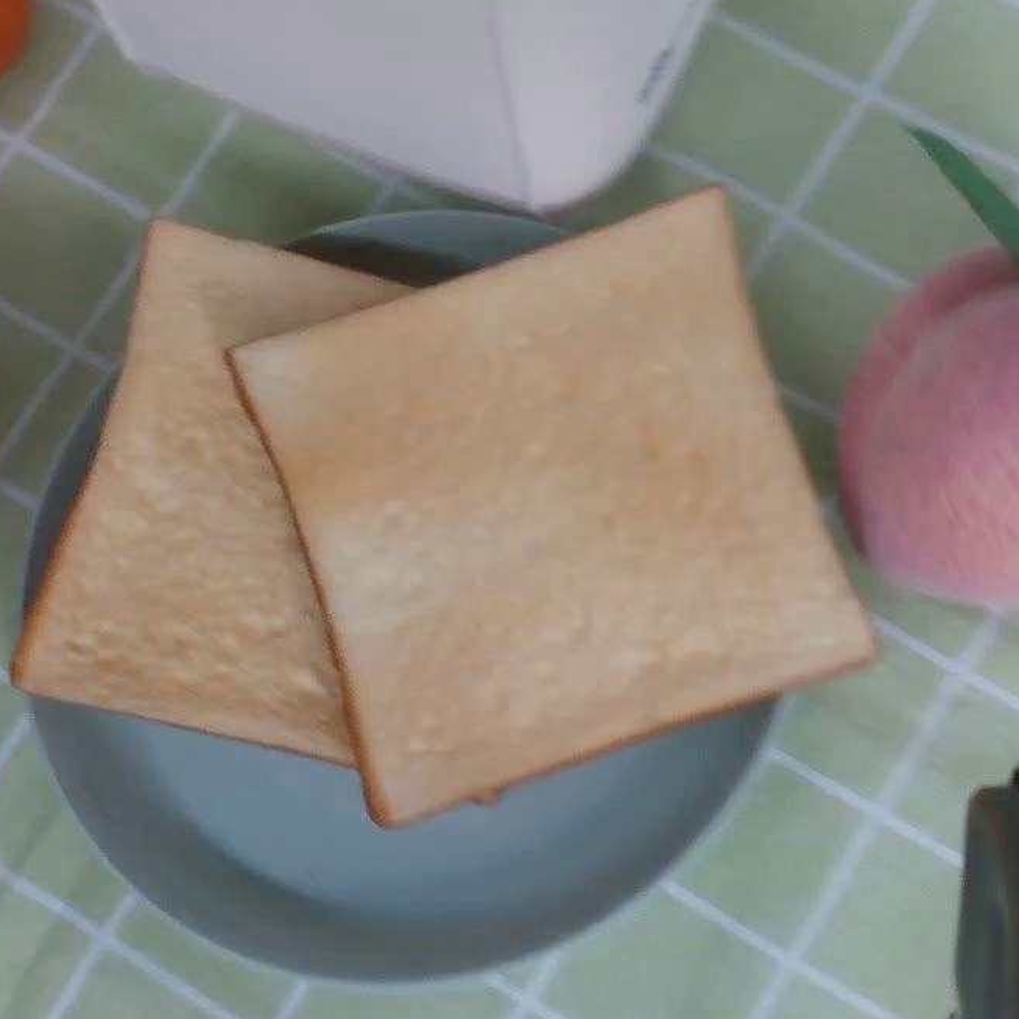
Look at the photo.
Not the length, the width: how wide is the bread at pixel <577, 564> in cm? 10.8 cm
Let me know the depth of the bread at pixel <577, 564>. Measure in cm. 30.8 cm
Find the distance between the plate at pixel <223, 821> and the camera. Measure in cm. 34.9 cm
